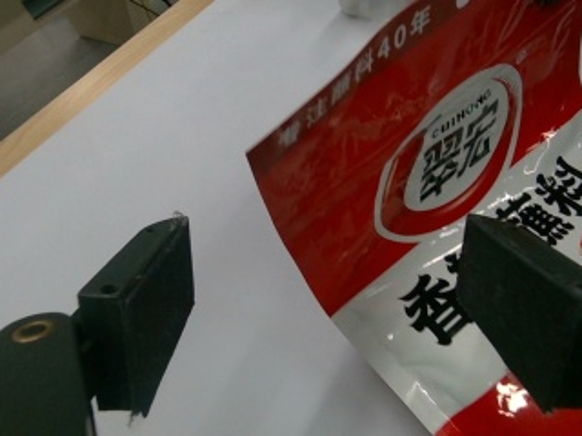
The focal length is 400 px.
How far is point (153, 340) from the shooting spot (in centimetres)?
7.5

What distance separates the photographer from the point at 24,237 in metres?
0.28

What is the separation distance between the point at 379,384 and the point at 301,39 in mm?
305

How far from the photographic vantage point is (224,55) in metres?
0.37

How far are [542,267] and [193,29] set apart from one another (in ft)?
1.39

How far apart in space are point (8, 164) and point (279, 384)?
1.124 feet

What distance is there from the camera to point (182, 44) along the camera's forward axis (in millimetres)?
400

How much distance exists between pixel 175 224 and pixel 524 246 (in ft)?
0.26

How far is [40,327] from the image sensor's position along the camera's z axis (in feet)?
0.20

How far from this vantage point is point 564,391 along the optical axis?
7.5 centimetres

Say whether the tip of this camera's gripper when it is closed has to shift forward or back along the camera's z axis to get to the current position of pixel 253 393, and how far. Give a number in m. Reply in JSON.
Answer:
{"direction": "forward", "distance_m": 0.077}

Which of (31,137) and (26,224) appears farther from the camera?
(31,137)

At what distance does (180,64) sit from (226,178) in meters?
0.17

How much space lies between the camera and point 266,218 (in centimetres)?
25.1

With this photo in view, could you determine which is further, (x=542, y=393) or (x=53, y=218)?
(x=53, y=218)

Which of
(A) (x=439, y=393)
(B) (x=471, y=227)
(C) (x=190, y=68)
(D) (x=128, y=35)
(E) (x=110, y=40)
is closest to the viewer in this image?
(B) (x=471, y=227)

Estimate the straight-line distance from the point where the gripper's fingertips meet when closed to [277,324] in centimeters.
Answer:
10.9

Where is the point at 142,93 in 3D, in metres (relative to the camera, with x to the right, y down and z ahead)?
(-0.137, -0.115, 0.361)

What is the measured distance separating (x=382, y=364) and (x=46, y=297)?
0.21m

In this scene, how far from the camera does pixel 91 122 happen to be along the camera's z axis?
0.35m

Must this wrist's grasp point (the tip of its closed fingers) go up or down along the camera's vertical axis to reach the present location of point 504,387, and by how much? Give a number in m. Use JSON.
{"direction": "down", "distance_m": 0.063}

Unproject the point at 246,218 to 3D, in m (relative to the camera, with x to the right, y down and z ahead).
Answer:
(-0.029, 0.001, 0.254)

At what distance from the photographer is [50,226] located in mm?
283

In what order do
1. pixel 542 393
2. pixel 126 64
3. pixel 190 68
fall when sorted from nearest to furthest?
pixel 542 393
pixel 190 68
pixel 126 64

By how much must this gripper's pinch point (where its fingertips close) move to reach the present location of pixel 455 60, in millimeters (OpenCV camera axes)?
(52, -65, 30)

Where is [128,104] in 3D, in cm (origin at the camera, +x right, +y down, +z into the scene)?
(-14.8, -10.3, 35.5)

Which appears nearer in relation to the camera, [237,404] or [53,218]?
[237,404]
